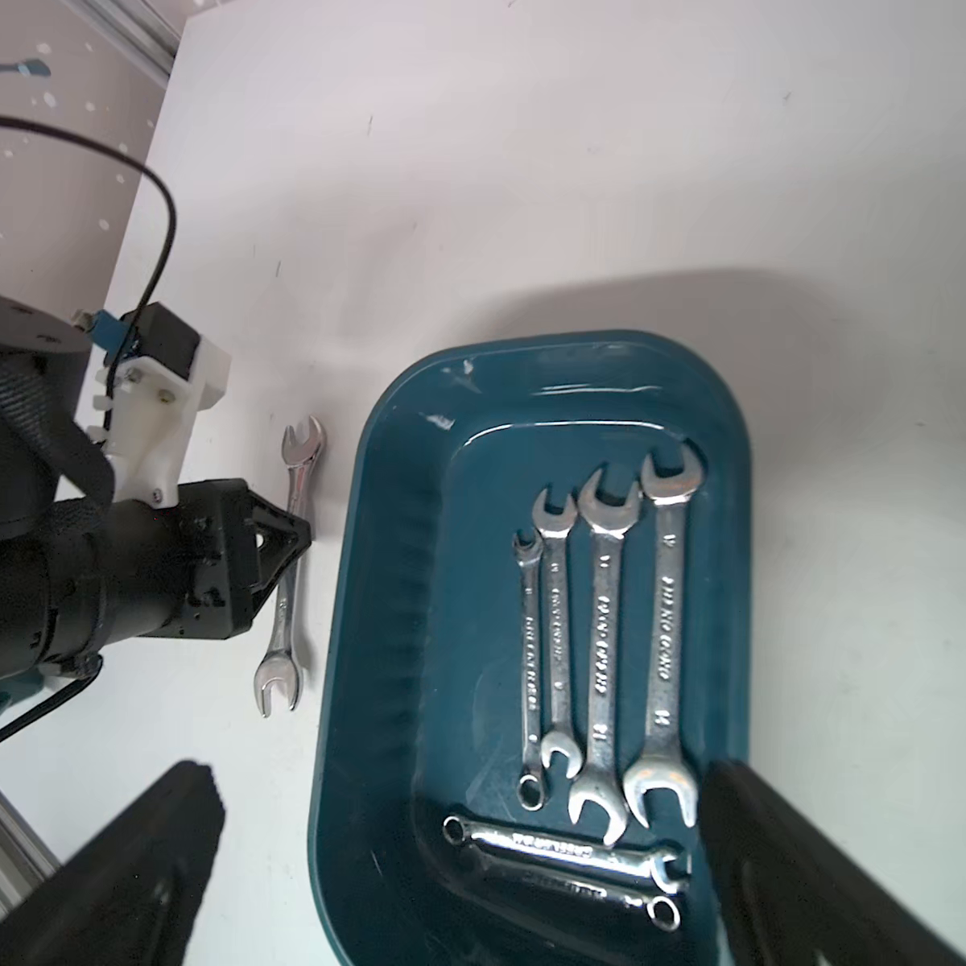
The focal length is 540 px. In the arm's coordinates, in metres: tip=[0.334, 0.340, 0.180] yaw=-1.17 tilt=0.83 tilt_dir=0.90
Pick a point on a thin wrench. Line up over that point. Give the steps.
Thin wrench: pixel (555, 525)
Spot straight below the gripper: (628, 693)
Offset right in the picture ~ -0.029 m
Offset up in the picture ~ 0.071 m
Picture right, in the arm's axes = (cos(yaw), sin(yaw)) = (cos(-1.17), sin(-1.17)) = (0.390, -0.921)
Picture up, in the arm's axes = (-sin(yaw), cos(yaw)) = (0.921, 0.390)
Move = offset right * picture right + offset up * picture up = -0.029 * (0.390, -0.921) + 0.071 * (0.921, 0.390) = (0.054, 0.054) m
New position = tip + move = (0.334, 0.340) + (0.054, 0.054) = (0.388, 0.394) m
Distance to move = sqrt(0.054**2 + 0.054**2) = 0.076 m
Lined up before the move (within 0.02 m)? 0.076 >= 0.02, so no
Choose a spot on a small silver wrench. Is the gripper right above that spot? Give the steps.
Small silver wrench: pixel (636, 863)
Spot straight below the gripper: (628, 693)
Offset right in the picture ~ -0.002 m
Offset up in the picture ~ -0.061 m
Picture right, in the arm's axes = (cos(yaw), sin(yaw)) = (cos(-1.17), sin(-1.17)) = (0.390, -0.921)
Picture up, in the arm's axes = (-sin(yaw), cos(yaw)) = (0.921, 0.390)
Move = offset right * picture right + offset up * picture up = -0.002 * (0.390, -0.921) + (-0.061) * (0.921, 0.390) = (-0.057, -0.022) m
New position = tip + move = (0.334, 0.340) + (-0.057, -0.022) = (0.277, 0.318) m
Distance to move = sqrt((-0.057)**2 + (-0.022)**2) = 0.061 m
Lined up (within 0.02 m)? 0.061 >= 0.02, so no
